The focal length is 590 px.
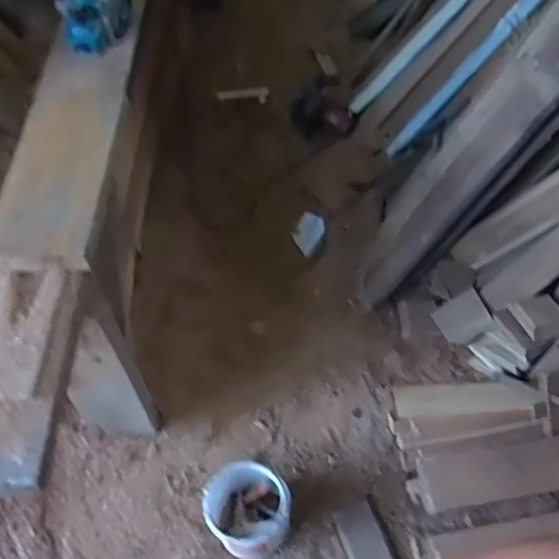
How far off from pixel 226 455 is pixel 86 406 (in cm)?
37.8

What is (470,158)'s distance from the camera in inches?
58.45

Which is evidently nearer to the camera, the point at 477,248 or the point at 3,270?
the point at 3,270

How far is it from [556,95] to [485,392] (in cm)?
74.4

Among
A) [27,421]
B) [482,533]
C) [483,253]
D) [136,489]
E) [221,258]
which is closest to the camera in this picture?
[27,421]

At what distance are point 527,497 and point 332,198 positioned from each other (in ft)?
3.847

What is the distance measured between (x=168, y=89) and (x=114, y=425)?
1073 millimetres

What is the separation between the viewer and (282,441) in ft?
5.038

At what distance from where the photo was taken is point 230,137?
7.397ft

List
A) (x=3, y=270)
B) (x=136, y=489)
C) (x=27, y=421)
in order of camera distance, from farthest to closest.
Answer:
(x=136, y=489), (x=3, y=270), (x=27, y=421)

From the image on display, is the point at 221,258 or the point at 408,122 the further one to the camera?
the point at 408,122

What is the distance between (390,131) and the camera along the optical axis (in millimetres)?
2204

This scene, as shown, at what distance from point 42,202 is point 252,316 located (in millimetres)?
850

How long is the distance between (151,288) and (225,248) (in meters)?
0.268

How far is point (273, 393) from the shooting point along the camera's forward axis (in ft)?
5.433

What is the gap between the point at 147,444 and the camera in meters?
1.541

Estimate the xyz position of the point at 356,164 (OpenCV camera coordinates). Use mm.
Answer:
(289, -404, 2138)

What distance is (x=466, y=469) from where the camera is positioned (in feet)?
4.616

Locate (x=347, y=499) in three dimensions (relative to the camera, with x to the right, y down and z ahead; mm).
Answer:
(176, 562, 1432)

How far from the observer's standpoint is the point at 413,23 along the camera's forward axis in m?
2.250

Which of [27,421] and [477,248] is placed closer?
[27,421]

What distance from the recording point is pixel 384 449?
4.868 feet

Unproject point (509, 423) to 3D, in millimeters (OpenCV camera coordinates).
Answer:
(595, 374, 1430)
